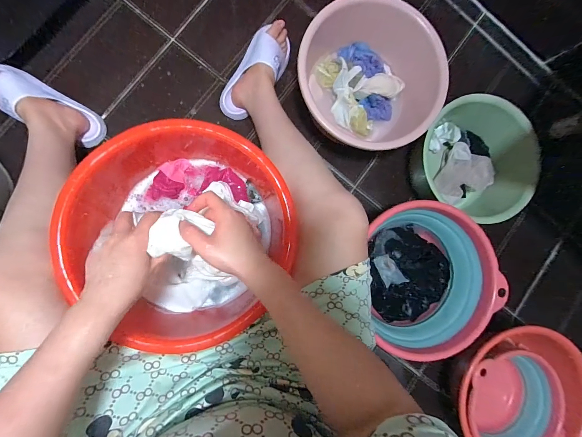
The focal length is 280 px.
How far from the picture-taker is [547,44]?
2.649ft

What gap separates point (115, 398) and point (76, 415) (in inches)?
1.76

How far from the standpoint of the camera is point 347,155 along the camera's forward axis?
0.825 meters

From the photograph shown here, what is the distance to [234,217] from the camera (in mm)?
359

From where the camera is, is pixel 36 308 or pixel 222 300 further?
pixel 222 300

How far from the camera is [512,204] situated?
730mm

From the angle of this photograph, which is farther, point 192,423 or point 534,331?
point 534,331

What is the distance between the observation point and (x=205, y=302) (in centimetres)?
54.9

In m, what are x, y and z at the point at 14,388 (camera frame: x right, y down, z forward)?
(-0.256, 0.157, 0.247)

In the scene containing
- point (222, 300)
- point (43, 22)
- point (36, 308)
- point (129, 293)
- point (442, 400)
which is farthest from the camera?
point (442, 400)

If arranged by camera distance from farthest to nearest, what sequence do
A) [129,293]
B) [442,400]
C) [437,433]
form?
[442,400] → [129,293] → [437,433]

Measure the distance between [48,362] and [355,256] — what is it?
0.395 m

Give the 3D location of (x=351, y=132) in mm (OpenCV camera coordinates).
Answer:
(158, -226, 750)

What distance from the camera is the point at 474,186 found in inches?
31.83

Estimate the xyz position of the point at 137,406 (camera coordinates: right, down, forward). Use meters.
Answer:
(-0.221, 0.269, 0.389)

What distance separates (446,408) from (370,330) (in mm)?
506

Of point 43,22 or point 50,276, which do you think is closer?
point 50,276

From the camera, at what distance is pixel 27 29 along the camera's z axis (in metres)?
0.598

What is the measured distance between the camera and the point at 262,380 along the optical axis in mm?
431

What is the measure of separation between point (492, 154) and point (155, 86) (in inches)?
35.55

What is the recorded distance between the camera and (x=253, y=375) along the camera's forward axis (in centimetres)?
43.1

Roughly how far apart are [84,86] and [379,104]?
30.14 inches

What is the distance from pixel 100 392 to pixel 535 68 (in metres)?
1.250
